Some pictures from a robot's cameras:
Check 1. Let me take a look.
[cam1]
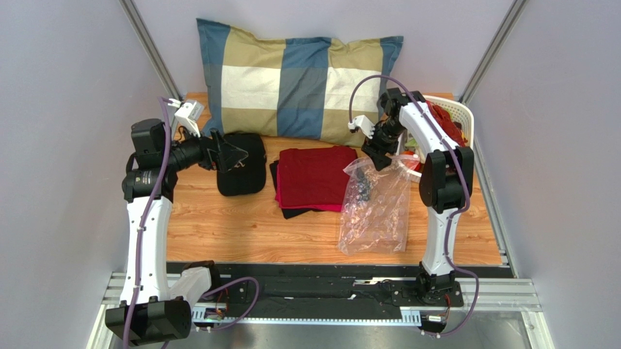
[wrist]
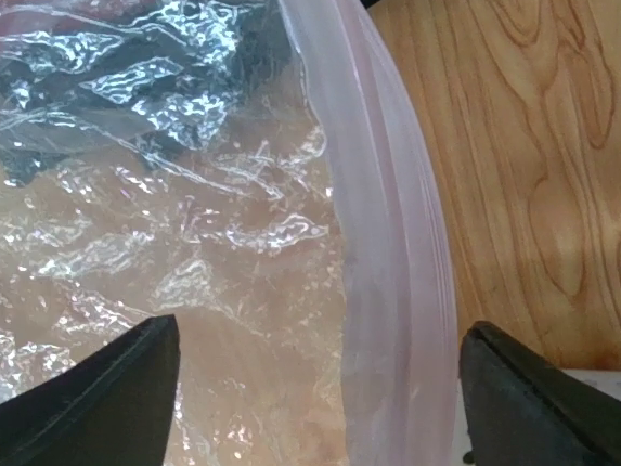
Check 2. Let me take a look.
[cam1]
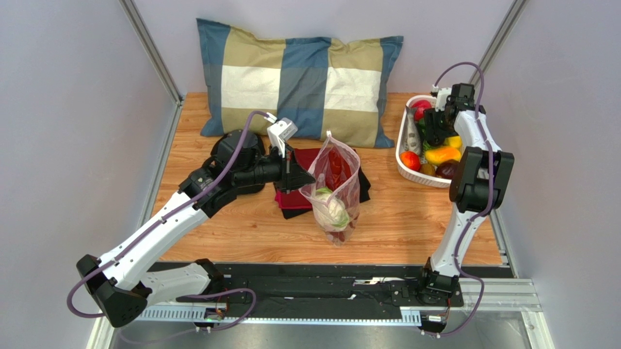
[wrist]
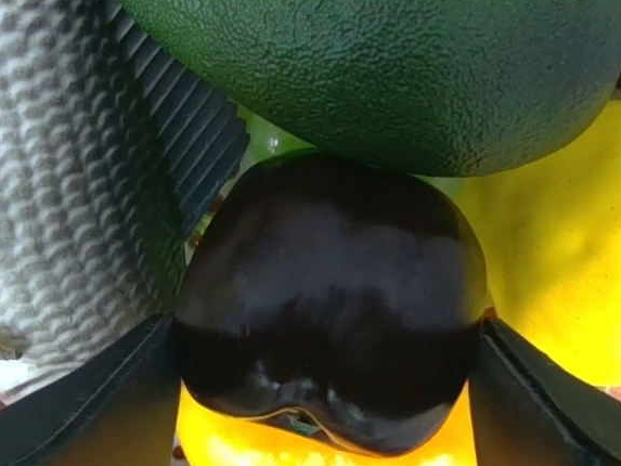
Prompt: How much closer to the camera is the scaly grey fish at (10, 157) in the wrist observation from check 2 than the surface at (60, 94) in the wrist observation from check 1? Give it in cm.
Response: 3.9 cm

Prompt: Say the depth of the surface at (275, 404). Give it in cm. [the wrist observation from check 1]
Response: approx. 20.4 cm

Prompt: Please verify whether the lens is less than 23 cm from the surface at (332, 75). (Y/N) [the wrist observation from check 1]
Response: Y

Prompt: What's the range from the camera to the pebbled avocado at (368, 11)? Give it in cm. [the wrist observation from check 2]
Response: approx. 11.0 cm

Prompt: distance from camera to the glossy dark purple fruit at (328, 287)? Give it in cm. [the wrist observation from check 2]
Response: approx. 12.0 cm

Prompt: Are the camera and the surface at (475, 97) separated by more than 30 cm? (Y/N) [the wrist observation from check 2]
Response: N

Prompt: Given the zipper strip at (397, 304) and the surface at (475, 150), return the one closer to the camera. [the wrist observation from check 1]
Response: the zipper strip at (397, 304)

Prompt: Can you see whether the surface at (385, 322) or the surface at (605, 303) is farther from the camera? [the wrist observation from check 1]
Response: the surface at (605, 303)

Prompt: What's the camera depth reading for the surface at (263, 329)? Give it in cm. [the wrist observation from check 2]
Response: approx. 12.1 cm

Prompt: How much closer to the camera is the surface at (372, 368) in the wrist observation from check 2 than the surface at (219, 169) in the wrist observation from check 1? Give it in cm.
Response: 7.0 cm

